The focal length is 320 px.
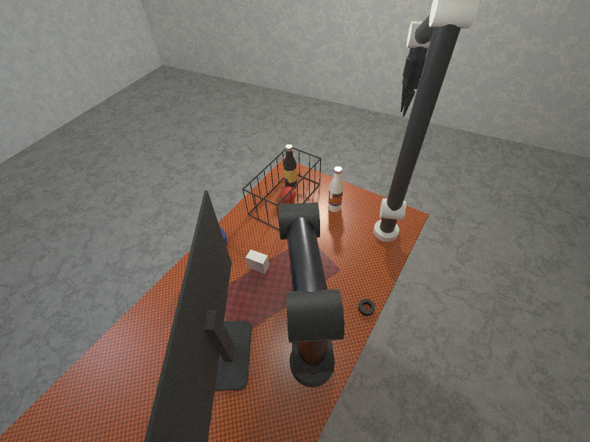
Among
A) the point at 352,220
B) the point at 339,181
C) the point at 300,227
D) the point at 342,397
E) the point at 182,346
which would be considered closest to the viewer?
the point at 182,346

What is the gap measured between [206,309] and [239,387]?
0.308 metres

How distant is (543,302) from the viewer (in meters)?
1.947

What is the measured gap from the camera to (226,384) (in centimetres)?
98.6

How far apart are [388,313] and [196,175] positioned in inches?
76.29

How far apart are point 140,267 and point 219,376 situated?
57.86 inches

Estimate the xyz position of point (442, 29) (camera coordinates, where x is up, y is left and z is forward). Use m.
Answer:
(0.446, -0.342, 0.739)

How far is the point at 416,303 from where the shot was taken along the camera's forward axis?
1.970m

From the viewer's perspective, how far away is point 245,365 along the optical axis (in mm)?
1022

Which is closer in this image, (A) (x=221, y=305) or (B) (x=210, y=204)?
(B) (x=210, y=204)

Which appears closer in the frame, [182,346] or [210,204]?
[182,346]

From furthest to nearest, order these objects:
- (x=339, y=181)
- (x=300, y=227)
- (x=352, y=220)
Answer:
(x=352, y=220) → (x=339, y=181) → (x=300, y=227)

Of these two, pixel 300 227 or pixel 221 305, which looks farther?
pixel 221 305

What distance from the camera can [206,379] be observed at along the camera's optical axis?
0.843 metres

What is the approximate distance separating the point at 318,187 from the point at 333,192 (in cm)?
20.9

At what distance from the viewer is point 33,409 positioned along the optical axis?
970 millimetres

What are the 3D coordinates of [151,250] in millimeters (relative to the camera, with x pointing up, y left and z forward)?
(-215, 1034, 2293)

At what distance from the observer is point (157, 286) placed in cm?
122.9

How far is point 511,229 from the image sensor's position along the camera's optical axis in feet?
7.596

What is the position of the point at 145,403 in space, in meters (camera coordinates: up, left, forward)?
(-0.557, 0.456, 0.970)

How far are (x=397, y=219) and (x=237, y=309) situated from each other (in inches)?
27.47

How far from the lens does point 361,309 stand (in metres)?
1.125

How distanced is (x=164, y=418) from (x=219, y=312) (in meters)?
0.418
